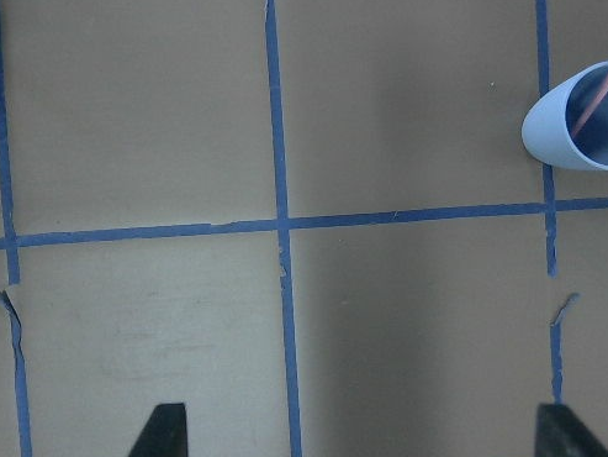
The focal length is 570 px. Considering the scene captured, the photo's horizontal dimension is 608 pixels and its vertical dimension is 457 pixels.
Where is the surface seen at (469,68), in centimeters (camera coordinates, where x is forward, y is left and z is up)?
(50.4, -14.7, 14.3)

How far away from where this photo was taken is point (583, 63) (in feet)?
1.658

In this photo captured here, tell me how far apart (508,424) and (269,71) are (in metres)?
0.384

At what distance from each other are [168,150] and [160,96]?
47mm

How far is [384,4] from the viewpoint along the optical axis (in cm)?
50.0

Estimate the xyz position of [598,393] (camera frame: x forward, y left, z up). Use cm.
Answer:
(52.1, -26.9, -15.0)

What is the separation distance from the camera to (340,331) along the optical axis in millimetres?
516

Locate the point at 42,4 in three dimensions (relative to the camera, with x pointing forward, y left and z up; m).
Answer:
(0.498, 0.229, 0.196)

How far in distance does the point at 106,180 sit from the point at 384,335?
28.3cm

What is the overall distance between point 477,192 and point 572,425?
1.308ft

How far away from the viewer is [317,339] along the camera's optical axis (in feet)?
1.695

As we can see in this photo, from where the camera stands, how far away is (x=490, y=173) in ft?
1.672

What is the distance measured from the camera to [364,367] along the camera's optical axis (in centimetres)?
51.8

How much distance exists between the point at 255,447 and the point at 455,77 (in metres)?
0.377

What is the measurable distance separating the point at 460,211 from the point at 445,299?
0.080 meters

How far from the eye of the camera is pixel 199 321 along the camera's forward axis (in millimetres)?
515

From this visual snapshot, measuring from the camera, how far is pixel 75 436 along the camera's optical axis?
520 mm

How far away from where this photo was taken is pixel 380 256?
1.682 ft
